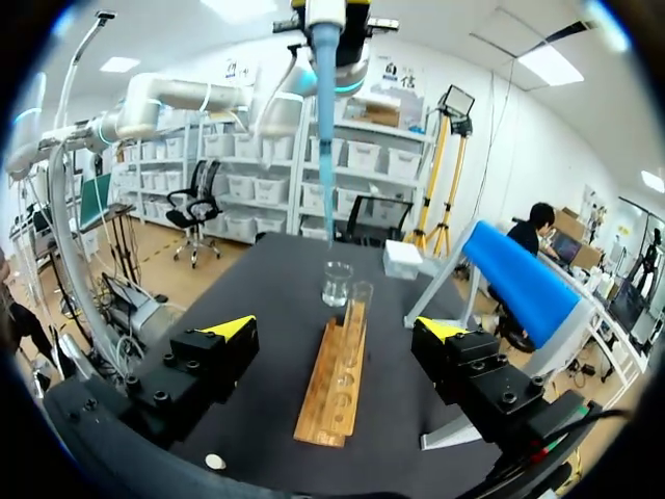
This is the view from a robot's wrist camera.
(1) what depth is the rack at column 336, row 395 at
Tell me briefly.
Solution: I'd say 210 millimeters.
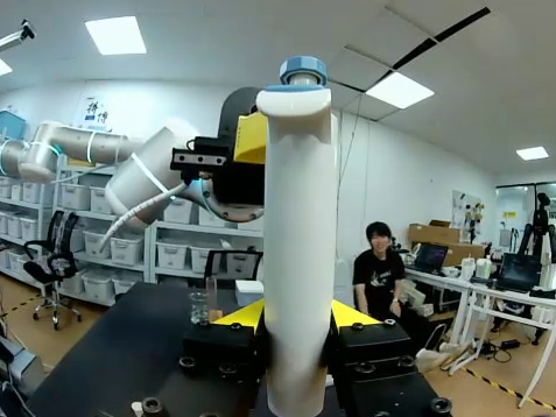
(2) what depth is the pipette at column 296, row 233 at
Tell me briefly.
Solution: I'd say 78 millimeters.
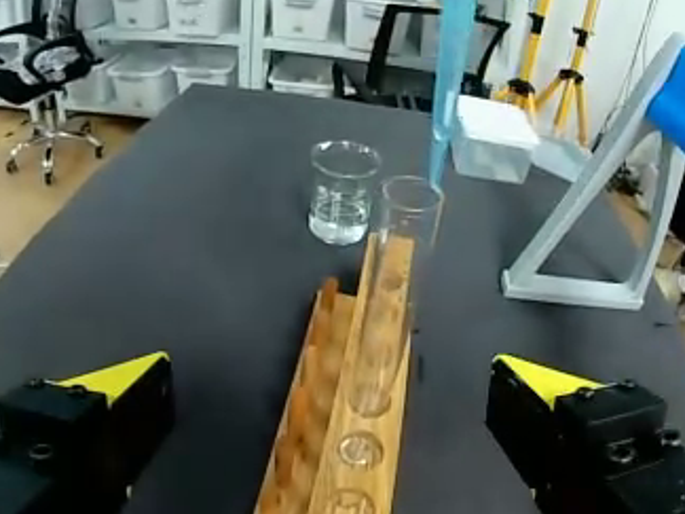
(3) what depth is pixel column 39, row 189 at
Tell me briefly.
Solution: I'd say 1633 millimeters.
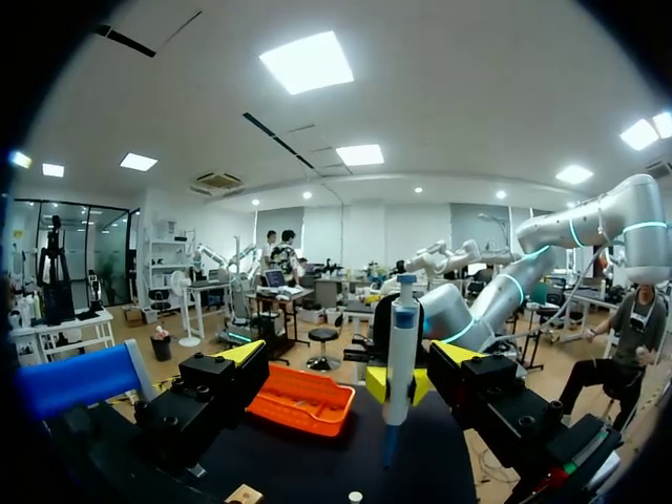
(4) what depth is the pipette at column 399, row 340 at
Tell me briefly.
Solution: I'd say 170 millimeters.
